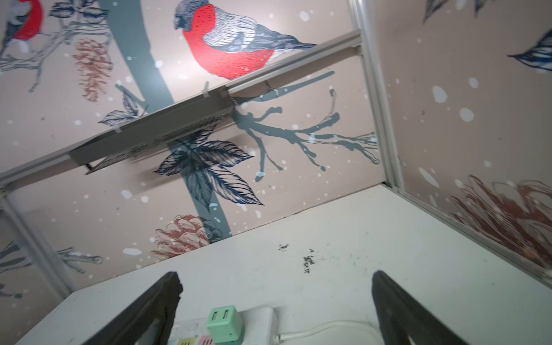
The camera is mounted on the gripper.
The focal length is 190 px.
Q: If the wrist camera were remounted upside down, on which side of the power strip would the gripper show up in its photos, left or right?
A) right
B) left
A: B
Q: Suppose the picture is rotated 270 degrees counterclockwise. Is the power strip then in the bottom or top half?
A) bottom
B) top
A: B
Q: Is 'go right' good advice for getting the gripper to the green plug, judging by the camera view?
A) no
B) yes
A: A
